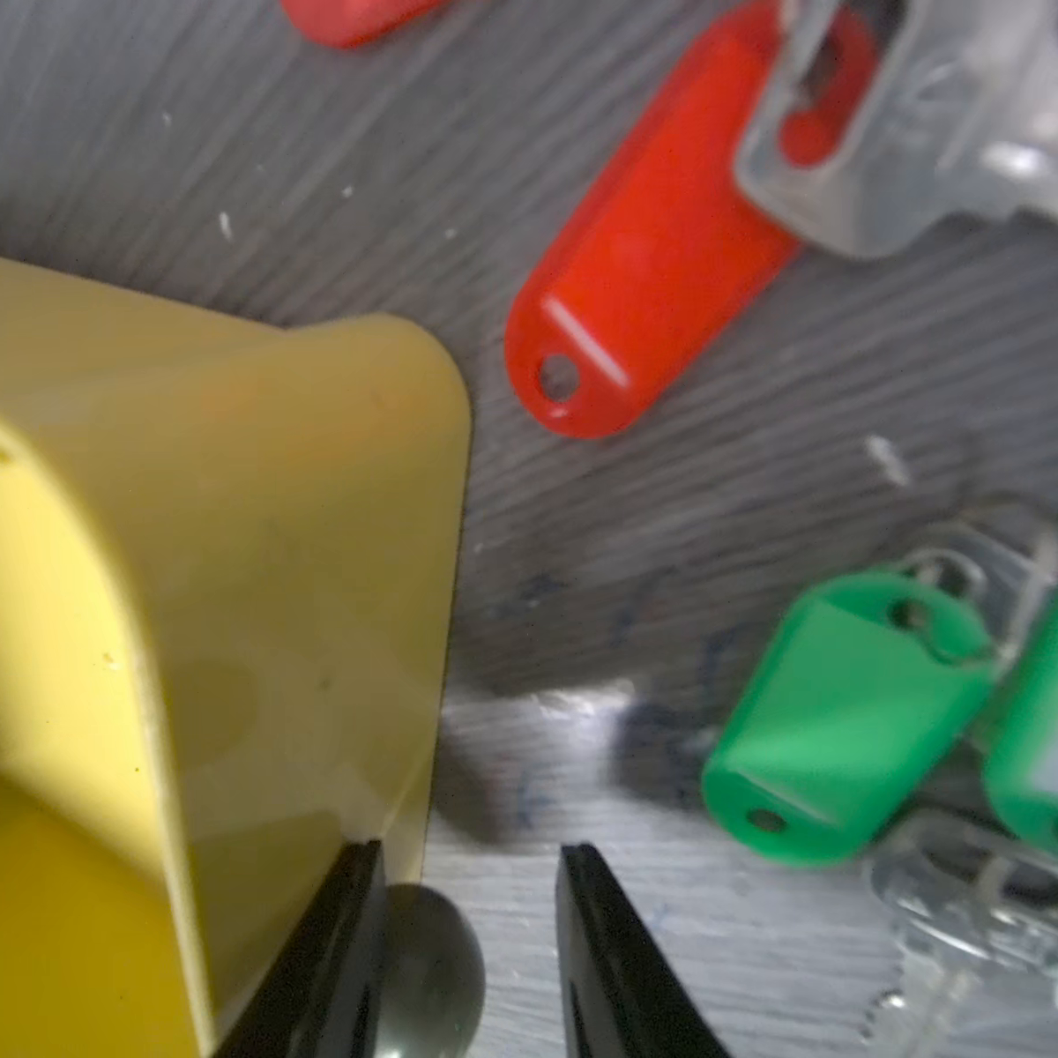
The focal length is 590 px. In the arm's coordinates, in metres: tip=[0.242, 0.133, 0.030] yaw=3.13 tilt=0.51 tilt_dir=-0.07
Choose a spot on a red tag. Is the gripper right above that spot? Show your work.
Red tag: pixel (666, 251)
Where the gripper would land: (541, 780)
Gap right in the image ~ 0.013 m
Gap up in the image ~ 0.084 m
Image right, in the arm's axes = (cos(yaw), sin(yaw)) = (cos(3.13), sin(3.13)) = (-1.000, 0.012)
Image up, in the arm's axes = (-sin(yaw), cos(yaw)) = (-0.012, -1.000)
Move = gap right * image right + gap up * image up = 0.013 * (-1.000, 0.012) + 0.084 * (-0.012, -1.000) = (-0.014, -0.084) m
New position = tip + move = (0.242, 0.133) + (-0.014, -0.084) = (0.228, 0.049) m
Distance to move = sqrt((-0.014)**2 + (-0.084)**2) = 0.085 m
Lined up (within 0.02 m)? 0.085 >= 0.02, so no
